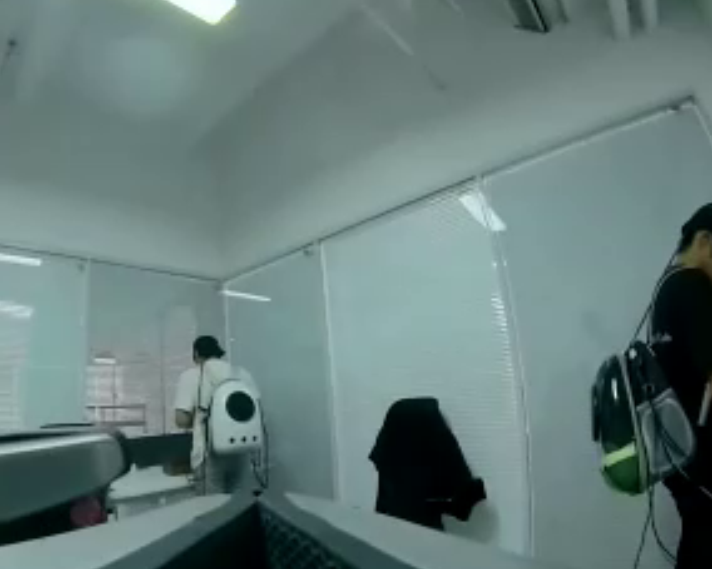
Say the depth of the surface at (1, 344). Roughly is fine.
180 cm.
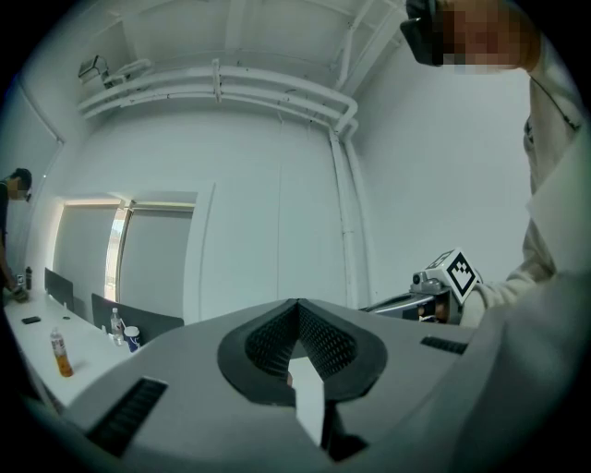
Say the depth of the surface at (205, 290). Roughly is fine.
67 cm.
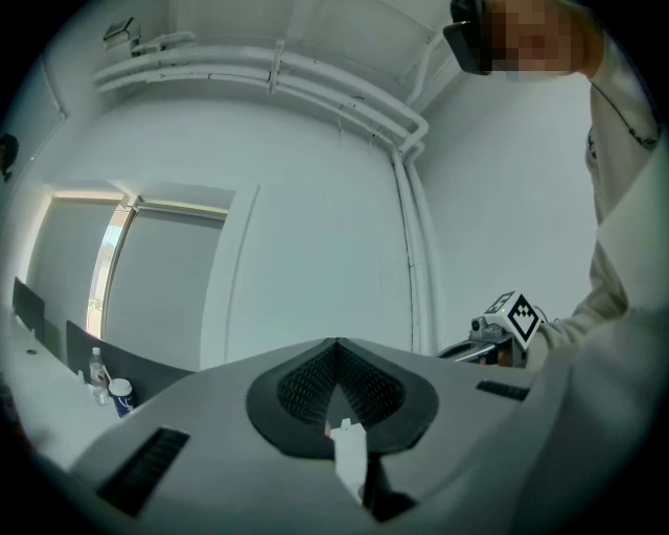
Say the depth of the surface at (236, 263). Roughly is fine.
60 cm.
